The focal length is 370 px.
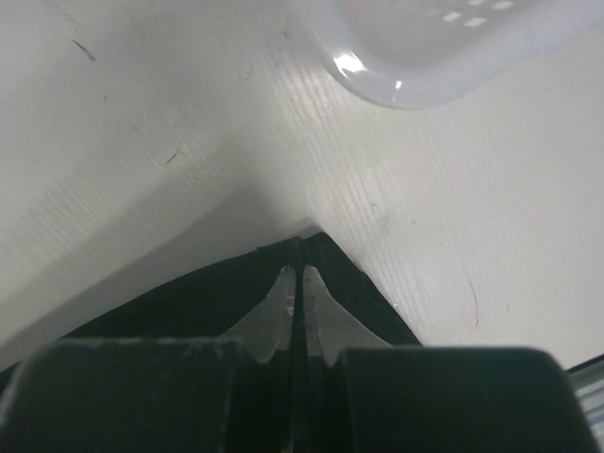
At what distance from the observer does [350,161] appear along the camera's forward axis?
235 mm

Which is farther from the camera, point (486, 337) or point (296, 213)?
point (486, 337)

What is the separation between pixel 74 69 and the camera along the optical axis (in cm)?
19.2

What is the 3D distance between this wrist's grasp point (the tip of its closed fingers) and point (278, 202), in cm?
9.9

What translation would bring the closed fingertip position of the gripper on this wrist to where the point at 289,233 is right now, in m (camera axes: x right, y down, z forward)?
(-0.008, -0.016, 0.101)

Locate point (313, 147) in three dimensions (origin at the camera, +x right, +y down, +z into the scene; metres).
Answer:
(0.007, -0.052, 0.228)

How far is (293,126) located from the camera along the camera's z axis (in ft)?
0.72

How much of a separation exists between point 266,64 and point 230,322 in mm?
174

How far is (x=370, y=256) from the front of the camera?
26.8 cm

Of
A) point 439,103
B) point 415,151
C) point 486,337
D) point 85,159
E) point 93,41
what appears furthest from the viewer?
point 486,337

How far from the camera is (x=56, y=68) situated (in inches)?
7.52

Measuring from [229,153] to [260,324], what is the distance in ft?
0.51

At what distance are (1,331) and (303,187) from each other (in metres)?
0.23

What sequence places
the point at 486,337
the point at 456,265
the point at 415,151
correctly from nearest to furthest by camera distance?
the point at 415,151
the point at 456,265
the point at 486,337

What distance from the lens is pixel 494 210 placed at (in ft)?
0.87

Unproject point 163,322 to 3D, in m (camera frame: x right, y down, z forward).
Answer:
(-0.098, 0.064, 0.259)

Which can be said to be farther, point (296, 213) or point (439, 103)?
point (296, 213)

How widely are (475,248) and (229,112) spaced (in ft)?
0.66

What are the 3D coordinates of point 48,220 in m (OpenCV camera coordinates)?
(-0.157, -0.007, 0.225)

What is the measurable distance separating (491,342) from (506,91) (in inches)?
8.40

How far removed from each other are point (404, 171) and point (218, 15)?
143mm

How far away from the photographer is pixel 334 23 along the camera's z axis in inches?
4.21

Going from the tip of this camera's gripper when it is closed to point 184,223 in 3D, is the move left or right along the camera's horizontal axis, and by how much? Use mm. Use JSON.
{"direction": "left", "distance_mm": 75}

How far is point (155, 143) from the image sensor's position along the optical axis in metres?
0.21

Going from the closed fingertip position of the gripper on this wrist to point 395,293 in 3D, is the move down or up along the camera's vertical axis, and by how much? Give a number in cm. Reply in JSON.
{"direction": "down", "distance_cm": 3.1}

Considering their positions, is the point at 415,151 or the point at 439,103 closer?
the point at 439,103

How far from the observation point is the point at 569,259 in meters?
0.30
